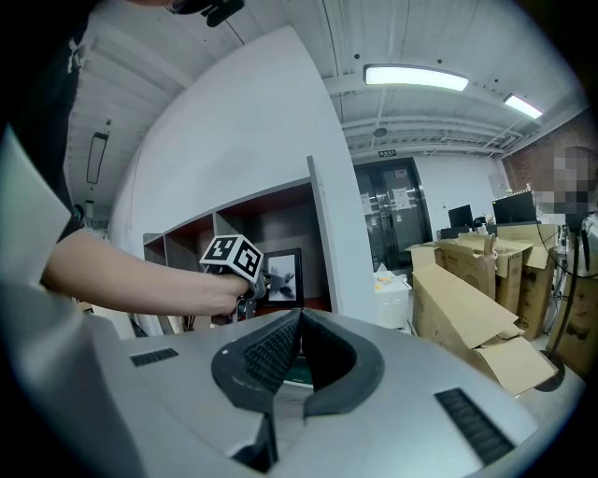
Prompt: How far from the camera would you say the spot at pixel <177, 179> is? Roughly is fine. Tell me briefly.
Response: The z-distance from the camera to the spot at pixel <177, 179> is 58 cm.

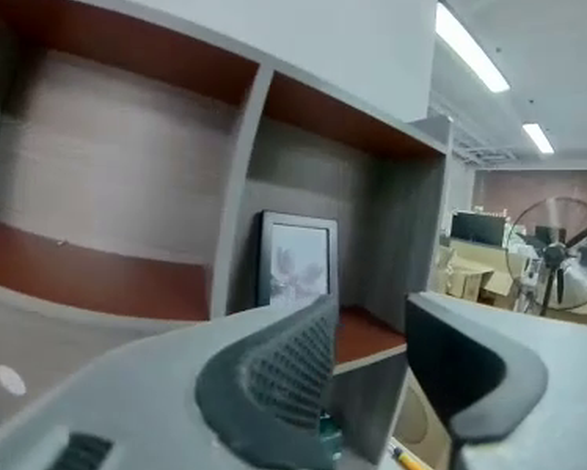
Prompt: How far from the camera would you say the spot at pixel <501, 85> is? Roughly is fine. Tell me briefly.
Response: The z-distance from the camera to the spot at pixel <501, 85> is 121 cm.

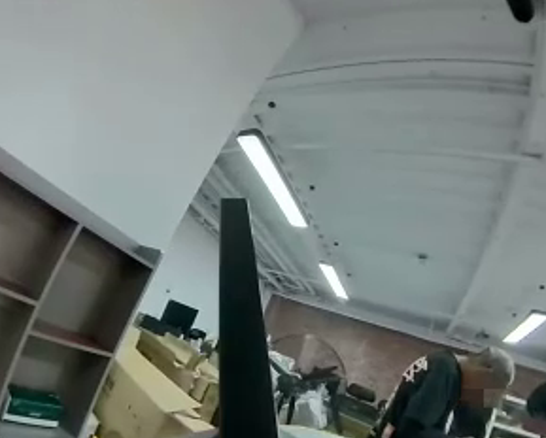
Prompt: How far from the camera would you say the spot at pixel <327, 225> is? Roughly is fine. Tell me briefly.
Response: The z-distance from the camera to the spot at pixel <327, 225> is 355 cm.

